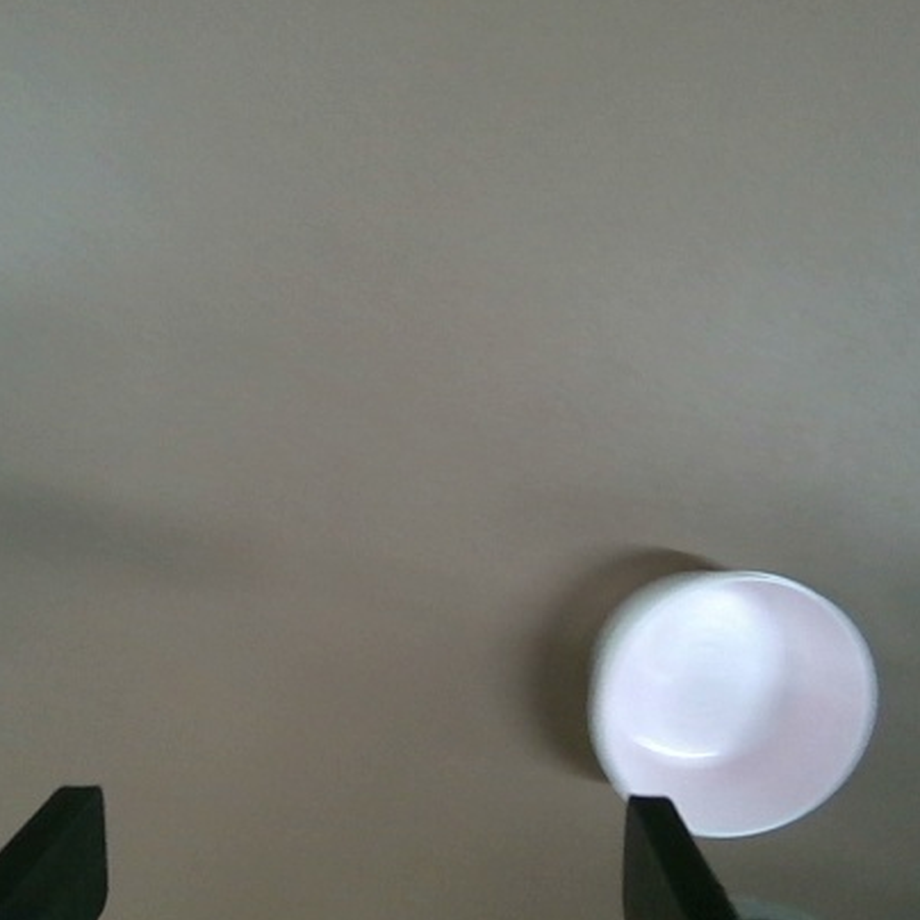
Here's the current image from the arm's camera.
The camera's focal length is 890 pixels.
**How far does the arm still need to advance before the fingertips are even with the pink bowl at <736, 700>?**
~241 millimeters

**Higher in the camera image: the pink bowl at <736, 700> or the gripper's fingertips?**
the pink bowl at <736, 700>

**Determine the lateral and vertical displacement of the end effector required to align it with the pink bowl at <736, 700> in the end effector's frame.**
156 millimeters right and 47 millimeters down

